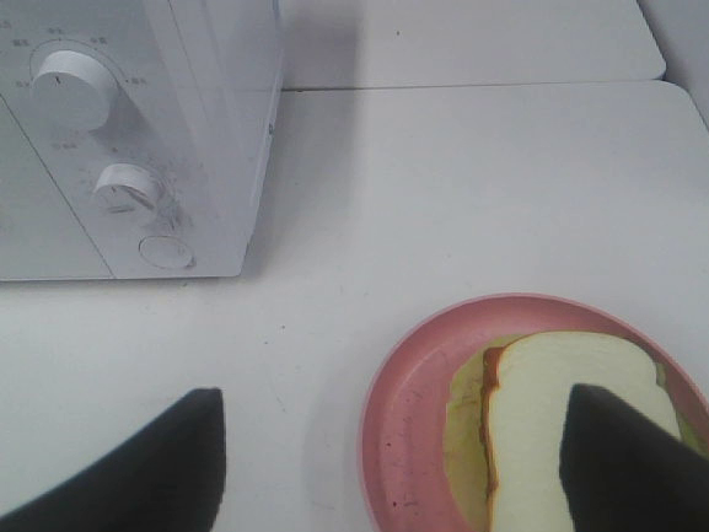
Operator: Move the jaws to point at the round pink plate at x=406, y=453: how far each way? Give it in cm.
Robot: right by 1.2, then down by 16.6
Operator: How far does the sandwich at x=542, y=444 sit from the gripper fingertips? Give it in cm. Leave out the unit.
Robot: 23.1
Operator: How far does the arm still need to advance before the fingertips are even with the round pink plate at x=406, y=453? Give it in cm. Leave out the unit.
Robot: 21.0
